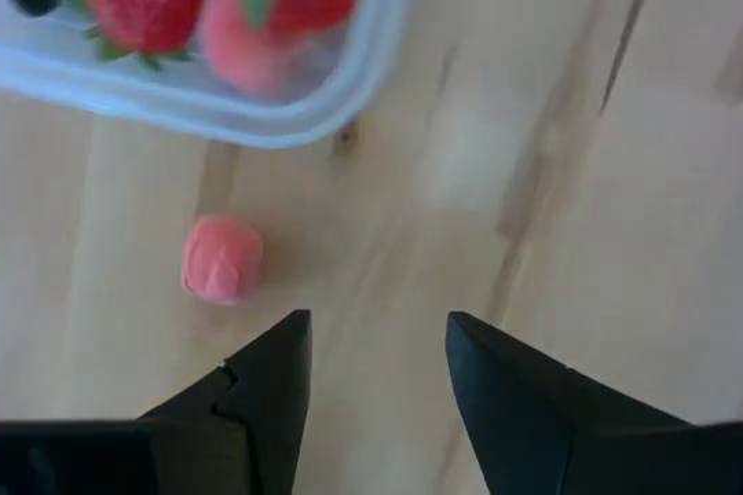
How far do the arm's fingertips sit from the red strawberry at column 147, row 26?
11.2 centimeters
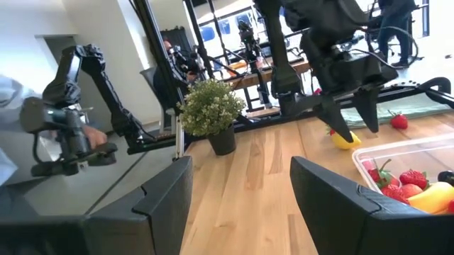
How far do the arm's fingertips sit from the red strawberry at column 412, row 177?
36.0 centimeters
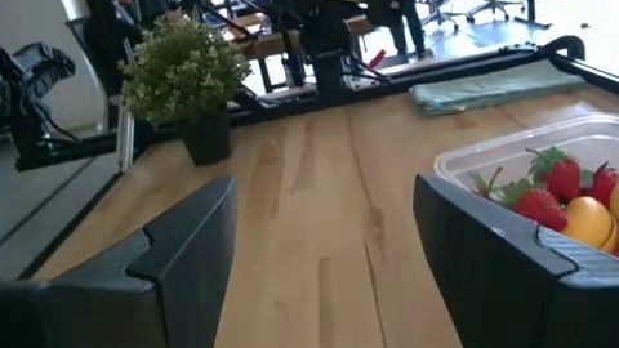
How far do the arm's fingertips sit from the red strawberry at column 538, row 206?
25.9 centimeters
